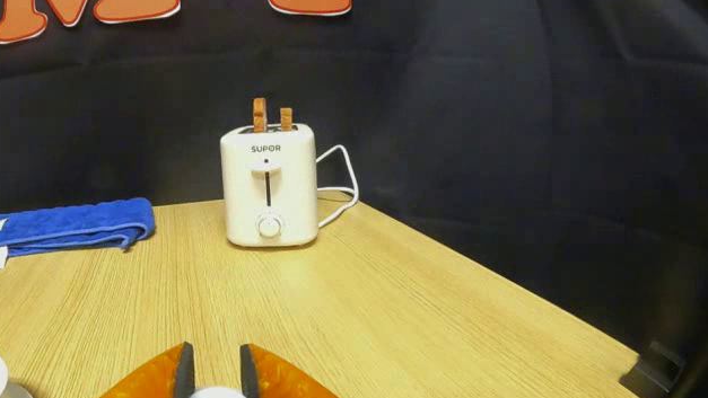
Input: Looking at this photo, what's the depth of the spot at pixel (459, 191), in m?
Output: about 0.732 m
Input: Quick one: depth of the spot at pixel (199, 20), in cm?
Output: about 53.1 cm
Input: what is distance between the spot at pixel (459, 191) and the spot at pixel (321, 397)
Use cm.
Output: about 67.3 cm
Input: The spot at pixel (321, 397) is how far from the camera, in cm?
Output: about 10.5 cm
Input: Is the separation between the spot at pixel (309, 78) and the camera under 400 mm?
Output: no
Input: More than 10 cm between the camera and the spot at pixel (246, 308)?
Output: yes
